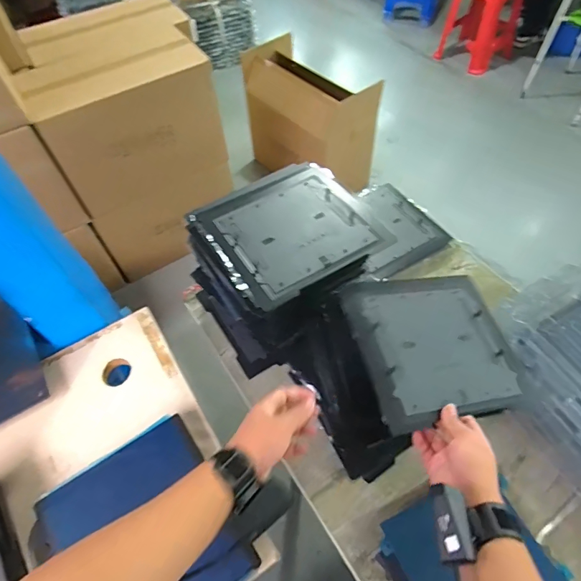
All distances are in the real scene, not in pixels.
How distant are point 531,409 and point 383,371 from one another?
300 mm

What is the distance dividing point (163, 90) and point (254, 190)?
1021 mm

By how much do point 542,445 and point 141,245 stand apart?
1.83 metres

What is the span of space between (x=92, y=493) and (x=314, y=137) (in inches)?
72.61

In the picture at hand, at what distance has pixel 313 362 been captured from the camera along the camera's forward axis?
0.75 metres

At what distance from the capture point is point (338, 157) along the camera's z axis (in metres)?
2.03

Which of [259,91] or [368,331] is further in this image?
[259,91]

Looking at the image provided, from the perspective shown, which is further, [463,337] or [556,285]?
[556,285]

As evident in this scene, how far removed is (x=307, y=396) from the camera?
540mm

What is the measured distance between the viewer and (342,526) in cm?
67.2

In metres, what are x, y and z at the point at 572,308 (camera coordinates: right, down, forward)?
(0.502, 0.031, 0.734)

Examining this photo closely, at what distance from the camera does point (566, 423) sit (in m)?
0.65

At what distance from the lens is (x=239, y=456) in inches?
18.04

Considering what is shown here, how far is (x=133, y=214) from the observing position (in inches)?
74.90

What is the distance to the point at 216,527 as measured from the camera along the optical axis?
434mm

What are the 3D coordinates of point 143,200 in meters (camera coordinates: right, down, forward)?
(-0.665, -0.408, 1.872)

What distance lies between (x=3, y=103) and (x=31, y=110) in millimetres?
80

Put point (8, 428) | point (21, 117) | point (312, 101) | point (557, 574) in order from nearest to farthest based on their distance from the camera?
point (557, 574)
point (8, 428)
point (21, 117)
point (312, 101)

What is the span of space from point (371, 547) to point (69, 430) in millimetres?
546

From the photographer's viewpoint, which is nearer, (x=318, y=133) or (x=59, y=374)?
(x=59, y=374)

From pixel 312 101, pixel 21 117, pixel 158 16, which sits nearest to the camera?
pixel 21 117

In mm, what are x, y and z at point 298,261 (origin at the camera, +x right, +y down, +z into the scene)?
(12, -47, 666)

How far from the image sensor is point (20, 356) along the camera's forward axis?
79.9 centimetres
